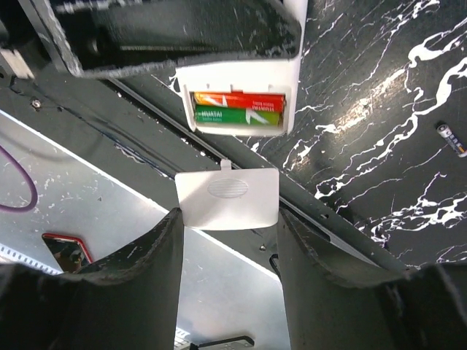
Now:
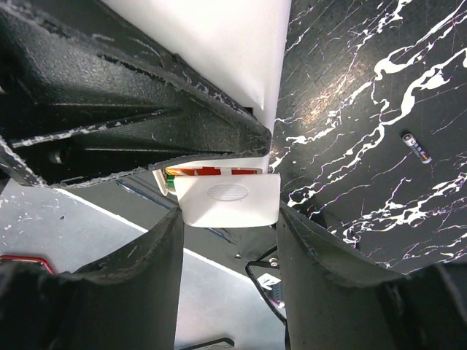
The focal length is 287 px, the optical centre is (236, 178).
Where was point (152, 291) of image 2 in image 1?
on the gripper
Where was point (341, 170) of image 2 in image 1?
[371, 162]
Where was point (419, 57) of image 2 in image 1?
[457, 43]
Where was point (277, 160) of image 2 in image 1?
[306, 148]
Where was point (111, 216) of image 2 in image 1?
[143, 200]
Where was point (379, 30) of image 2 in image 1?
[414, 16]
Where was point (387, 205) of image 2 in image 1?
[420, 202]
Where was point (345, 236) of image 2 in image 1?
[373, 234]
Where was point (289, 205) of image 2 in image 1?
[316, 197]
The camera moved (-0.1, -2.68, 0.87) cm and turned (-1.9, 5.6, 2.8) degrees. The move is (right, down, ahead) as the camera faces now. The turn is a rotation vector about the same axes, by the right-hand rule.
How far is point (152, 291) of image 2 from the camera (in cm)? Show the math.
Same point in image 1: it moves with the camera, so can't triangulate
Depth ≈ 7.9 cm
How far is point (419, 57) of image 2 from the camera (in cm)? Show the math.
Same point in image 1: (457, 43)
Lens distortion: small
Corrected for the turn = (457, 43) rotated by (1.9, -5.6, -2.8) degrees = (412, 31)
Shift in y = 31 − 57 = -26 px
Pixels from centre = 31 − 178 = -147 px
Depth = (focal length × move down − pixels from centre × move ahead) ÷ shift = (287 × (-2.68) − (-147) × 0.87) ÷ (-26) = (-769.16 − (-127.89)) ÷ (-26) = -641.27 ÷ (-26) = 24.7 cm
